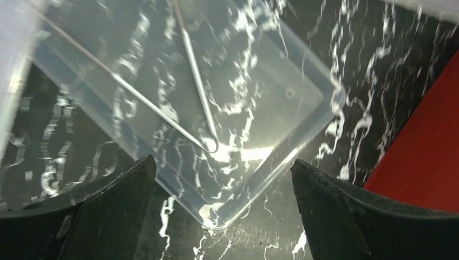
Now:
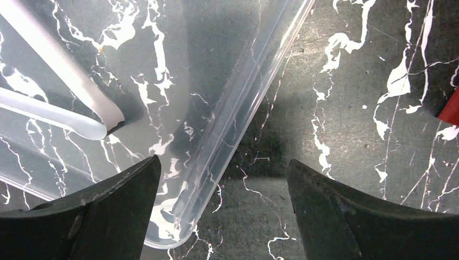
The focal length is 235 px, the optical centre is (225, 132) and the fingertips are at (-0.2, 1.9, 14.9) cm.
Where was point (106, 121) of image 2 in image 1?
[209, 147]
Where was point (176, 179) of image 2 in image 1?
[228, 191]
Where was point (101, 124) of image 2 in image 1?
[204, 148]
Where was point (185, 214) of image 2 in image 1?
[224, 215]
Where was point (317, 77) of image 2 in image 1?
[313, 160]
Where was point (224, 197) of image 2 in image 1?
[250, 211]
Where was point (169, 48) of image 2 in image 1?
[253, 124]
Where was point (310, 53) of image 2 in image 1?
[312, 148]
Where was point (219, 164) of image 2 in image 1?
[256, 189]
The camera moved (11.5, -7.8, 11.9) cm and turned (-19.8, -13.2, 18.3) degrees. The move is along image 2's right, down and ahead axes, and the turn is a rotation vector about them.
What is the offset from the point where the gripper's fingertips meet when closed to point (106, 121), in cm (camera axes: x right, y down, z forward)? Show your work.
Match in image 1: (209, 147)
Lens distortion: small
Corrected for the turn = (209, 147) rotated by (19.8, 13.2, -18.3) degrees = (256, 60)
Disparity in x = 256 − 106 = 150 px
Pixels from centre = 256 − 225 = 31 px
Depth = (focal length × move right − pixels from centre × move ahead) / disparity = (235 × 11.5 − 31 × 11.9) / 150 = (2702.5 − 368.9) / 150 = 2333.6 / 150 = 15.6 cm
Right of the camera = (x − centre x) × depth / focal length = (106 − 225) × 15.6 / 235 = -7.9 cm
Down from the camera = (y − centre y) × depth / focal length = (121 − 132) × 15.6 / 235 = -0.7 cm
Offset = (right, down, depth) − fingertips = (-7.9, -0.7, 15.6) − (-0.2, 1.9, 14.9) = (-7.7, -2.6, 0.7) cm
Is that point where the fingertips would close? no
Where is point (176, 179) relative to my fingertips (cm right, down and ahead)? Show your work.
Match in image 1: (228, 191)
Lens distortion: small
Corrected for the turn = (228, 191) rotated by (19.8, 13.2, -18.3) degrees = (288, 97)
Disparity in x = 288 − 176 = 112 px
Pixels from centre = 288 − 225 = 63 px
Depth = (focal length × move right − pixels from centre × move ahead) / disparity = (235 × 11.5 − 63 × 11.9) / 112 = (2702.5 − 749.7) / 112 = 1952.8 / 112 = 17.4 cm
Right of the camera = (x − centre x) × depth / focal length = (176 − 225) × 17.4 / 235 = -3.6 cm
Down from the camera = (y − centre y) × depth / focal length = (179 − 132) × 17.4 / 235 = 3.5 cm
Offset = (right, down, depth) − fingertips = (-3.6, 3.5, 17.4) − (-0.2, 1.9, 14.9) = (-3.4, 1.6, 2.5) cm
Is that point where the fingertips would close? no
